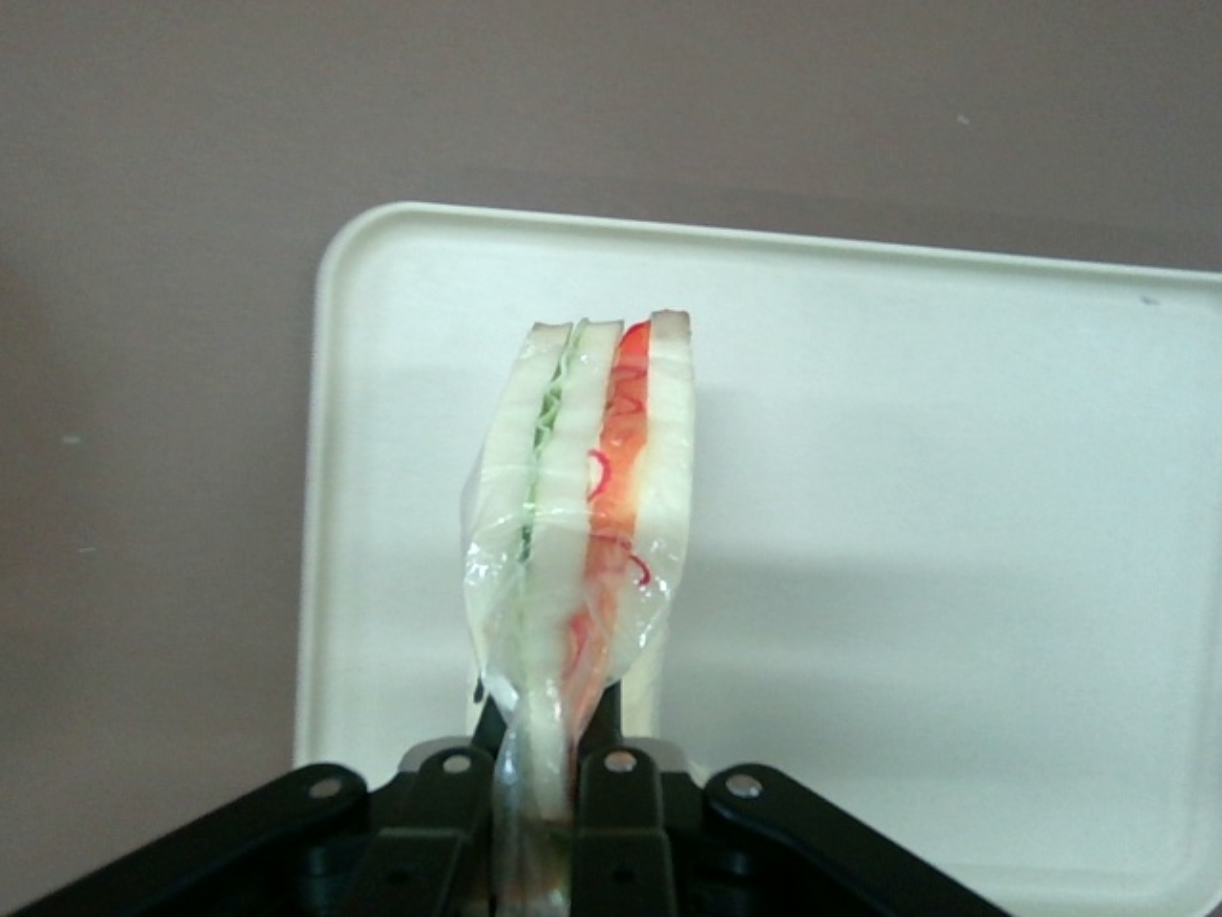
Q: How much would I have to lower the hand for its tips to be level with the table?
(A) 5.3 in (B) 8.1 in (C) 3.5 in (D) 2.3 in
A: (A)
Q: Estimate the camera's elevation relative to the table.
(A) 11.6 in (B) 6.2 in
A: (A)
